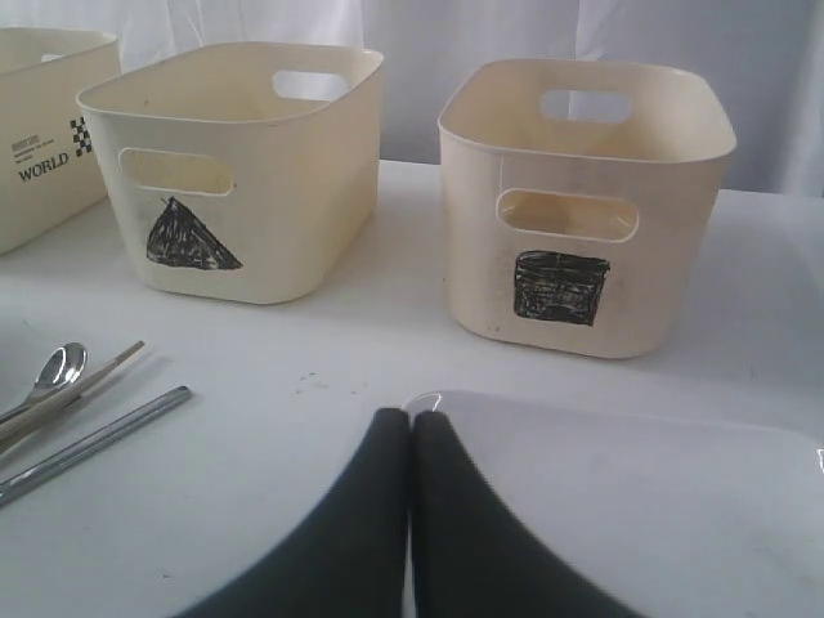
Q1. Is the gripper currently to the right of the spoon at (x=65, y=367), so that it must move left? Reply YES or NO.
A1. YES

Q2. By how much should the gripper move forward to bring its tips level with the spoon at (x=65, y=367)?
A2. 265 mm

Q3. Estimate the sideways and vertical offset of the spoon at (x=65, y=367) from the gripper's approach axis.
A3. 216 mm left and 120 mm down

